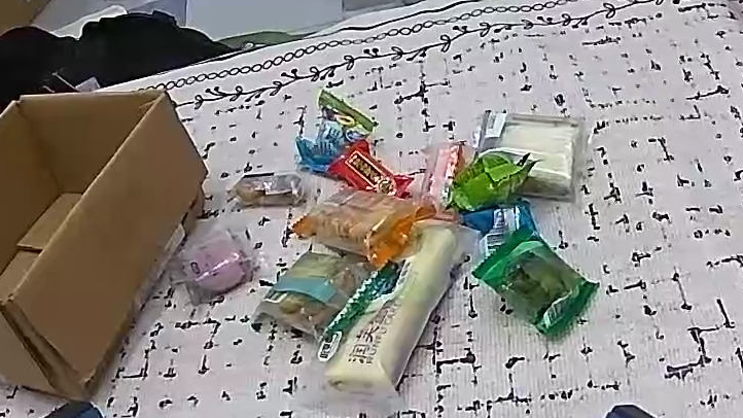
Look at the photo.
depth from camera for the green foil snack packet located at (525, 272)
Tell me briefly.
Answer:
About 40 centimetres.
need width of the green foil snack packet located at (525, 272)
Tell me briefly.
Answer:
It measures about 4 centimetres.
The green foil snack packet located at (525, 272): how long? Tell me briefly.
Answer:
Roughly 6 centimetres at its longest.
